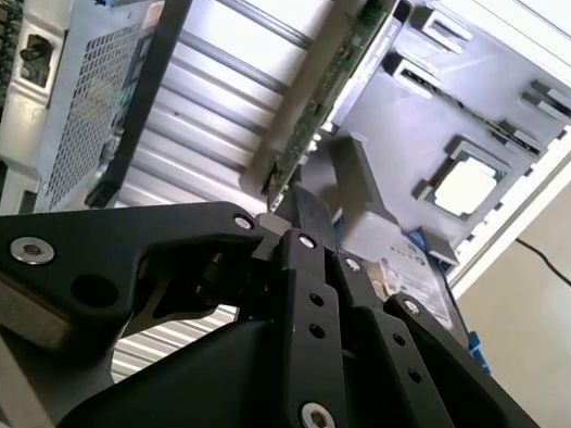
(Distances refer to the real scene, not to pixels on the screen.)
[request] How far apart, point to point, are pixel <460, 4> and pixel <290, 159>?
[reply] Straight line: 17.0 centimeters.
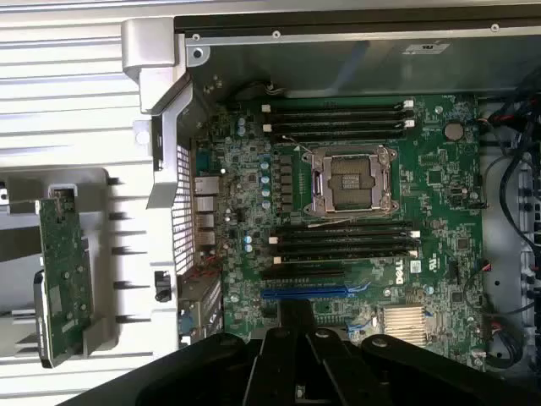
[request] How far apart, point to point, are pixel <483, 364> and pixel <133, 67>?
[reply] Straight line: 44.5 centimeters.
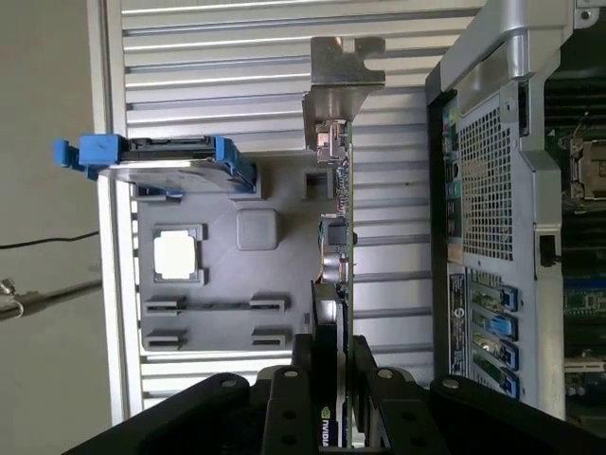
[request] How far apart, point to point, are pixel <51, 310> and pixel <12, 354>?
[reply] Straight line: 20.8 centimeters.
